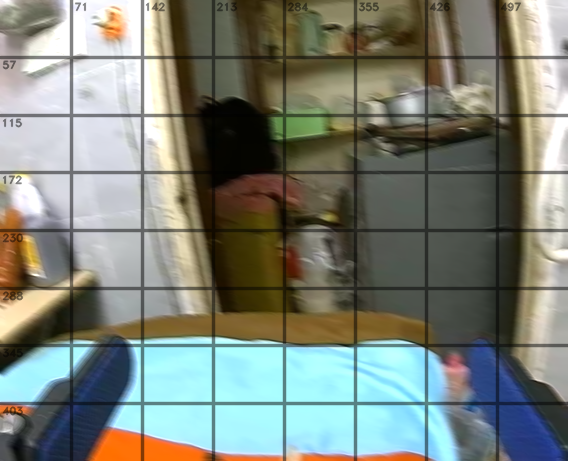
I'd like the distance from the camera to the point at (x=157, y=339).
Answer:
From the look of it, the point at (x=157, y=339) is 46.5 cm from the camera.
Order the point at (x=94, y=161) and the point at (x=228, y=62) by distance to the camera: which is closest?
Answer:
Of the two, the point at (x=94, y=161) and the point at (x=228, y=62), the one nearest the camera is the point at (x=94, y=161).
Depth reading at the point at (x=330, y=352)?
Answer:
In this image, the depth of the point at (x=330, y=352) is roughly 40.1 cm.
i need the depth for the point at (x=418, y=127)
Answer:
The picture puts the point at (x=418, y=127) at a depth of 121.2 cm.
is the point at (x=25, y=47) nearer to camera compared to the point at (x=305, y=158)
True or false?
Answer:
True
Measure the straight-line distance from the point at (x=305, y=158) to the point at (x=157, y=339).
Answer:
The straight-line distance between the point at (x=305, y=158) and the point at (x=157, y=339) is 160.0 cm.
